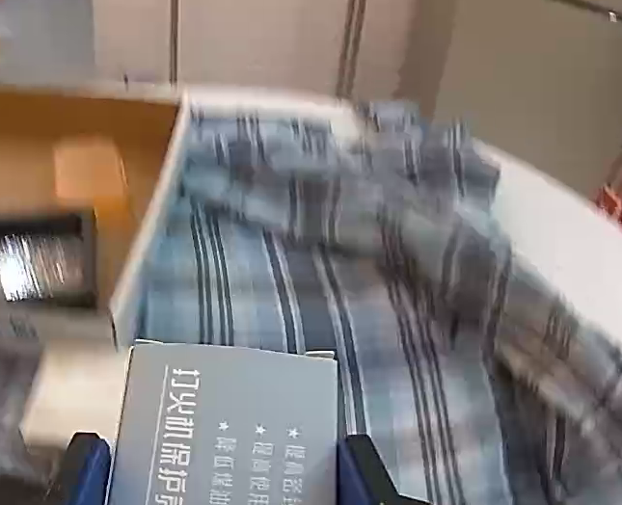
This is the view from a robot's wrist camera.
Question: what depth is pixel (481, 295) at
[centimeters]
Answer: Looks like 29.2 cm.

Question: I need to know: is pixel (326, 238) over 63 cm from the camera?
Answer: no

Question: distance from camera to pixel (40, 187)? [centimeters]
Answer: Around 33.8 cm.

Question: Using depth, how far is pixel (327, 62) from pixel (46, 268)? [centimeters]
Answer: It comes to 156.1 cm.

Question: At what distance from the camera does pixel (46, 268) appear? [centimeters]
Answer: Its depth is about 28.2 cm.

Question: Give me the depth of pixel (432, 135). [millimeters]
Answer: It's about 411 mm away.

